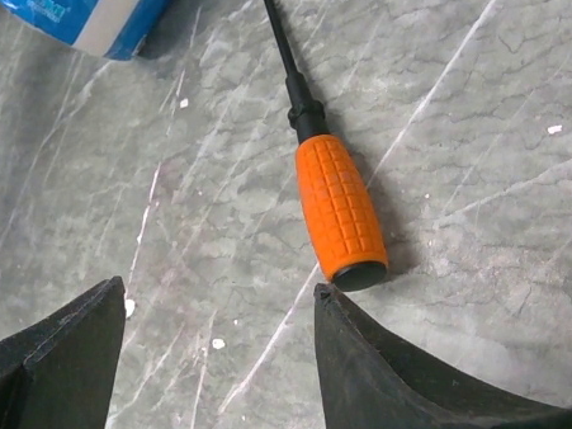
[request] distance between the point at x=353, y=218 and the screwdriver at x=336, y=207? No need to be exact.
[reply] 8 millimetres
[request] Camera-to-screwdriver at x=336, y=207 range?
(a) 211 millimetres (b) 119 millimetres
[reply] (a)
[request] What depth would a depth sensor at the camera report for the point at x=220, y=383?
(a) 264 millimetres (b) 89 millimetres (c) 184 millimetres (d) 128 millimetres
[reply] (a)
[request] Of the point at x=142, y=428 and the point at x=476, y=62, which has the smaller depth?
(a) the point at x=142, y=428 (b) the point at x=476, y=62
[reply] (b)
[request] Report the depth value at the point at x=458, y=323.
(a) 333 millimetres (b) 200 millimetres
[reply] (b)
